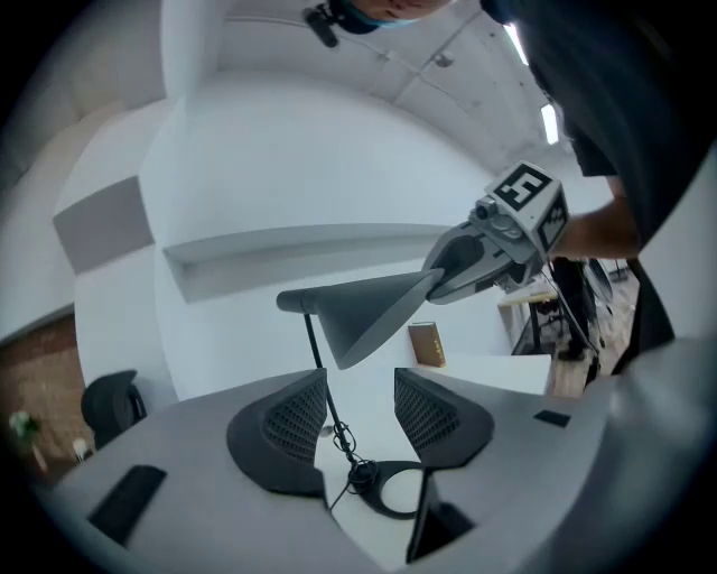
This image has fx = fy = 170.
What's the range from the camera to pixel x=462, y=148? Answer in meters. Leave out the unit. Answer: 1.90
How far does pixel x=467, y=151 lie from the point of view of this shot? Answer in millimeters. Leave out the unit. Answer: 2002
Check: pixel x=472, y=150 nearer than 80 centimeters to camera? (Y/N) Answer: N
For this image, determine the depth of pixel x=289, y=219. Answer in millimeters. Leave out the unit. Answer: 532
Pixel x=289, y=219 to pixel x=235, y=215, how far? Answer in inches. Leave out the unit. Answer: 7
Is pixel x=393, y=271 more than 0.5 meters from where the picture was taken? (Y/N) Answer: Y
